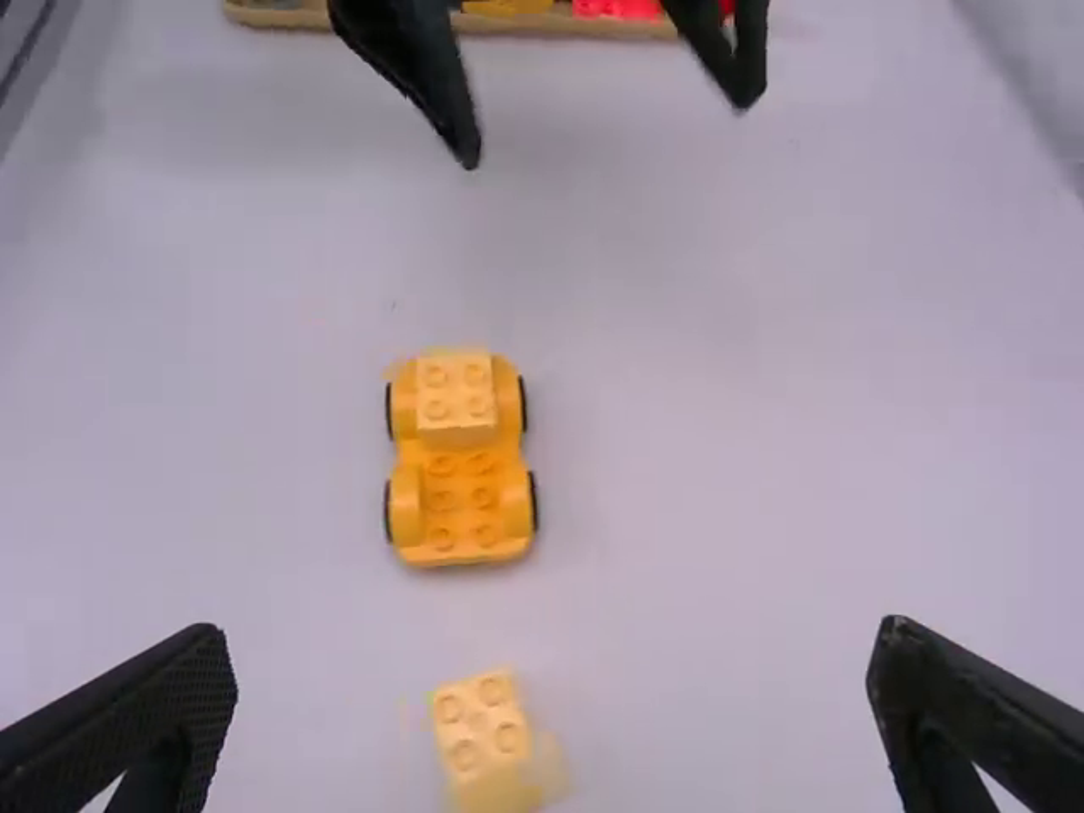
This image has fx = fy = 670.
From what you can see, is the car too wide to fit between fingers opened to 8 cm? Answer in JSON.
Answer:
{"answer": false}
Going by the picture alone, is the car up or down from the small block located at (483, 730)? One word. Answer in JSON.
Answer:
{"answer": "up"}
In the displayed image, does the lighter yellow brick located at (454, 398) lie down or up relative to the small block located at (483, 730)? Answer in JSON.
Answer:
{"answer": "up"}
